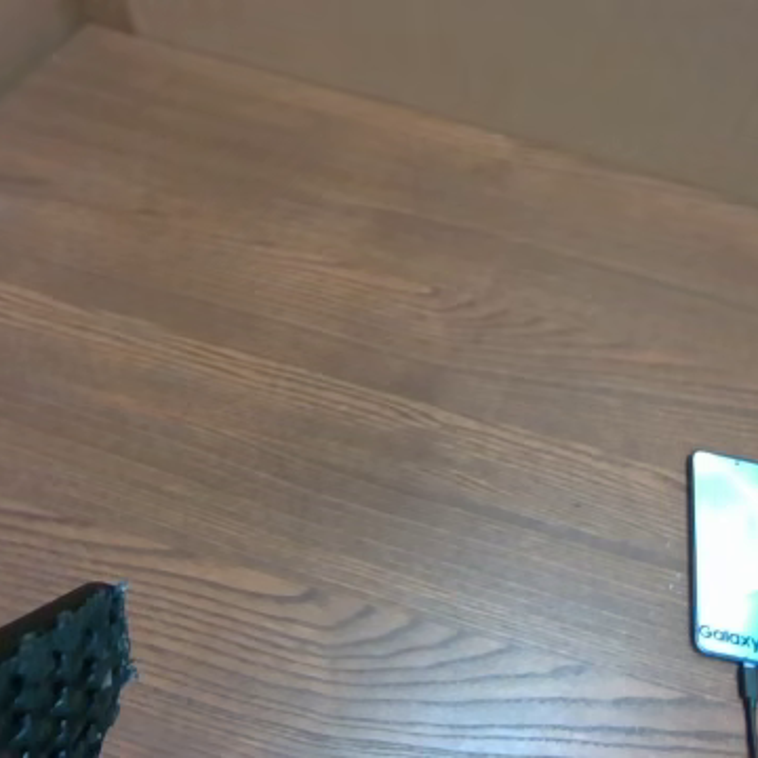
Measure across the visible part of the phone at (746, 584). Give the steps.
Real span ≈ 15.3 cm
Endpoints: (742, 460), (749, 662)
Span in pixels = √((749 − 742)² + (662 − 460)²) = 202 px
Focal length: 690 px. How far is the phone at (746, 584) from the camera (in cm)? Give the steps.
Distance from the camera = focal length × real span / span in pixels = 690 × 15.3 / 202 = 52.3 cm
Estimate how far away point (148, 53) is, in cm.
74.4
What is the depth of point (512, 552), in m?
0.475
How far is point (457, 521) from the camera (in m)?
0.483
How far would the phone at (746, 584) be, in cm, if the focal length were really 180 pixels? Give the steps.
Distance from the camera = focal length × real span / span in pixels = 180 × 15.3 / 202 = 13.6 cm
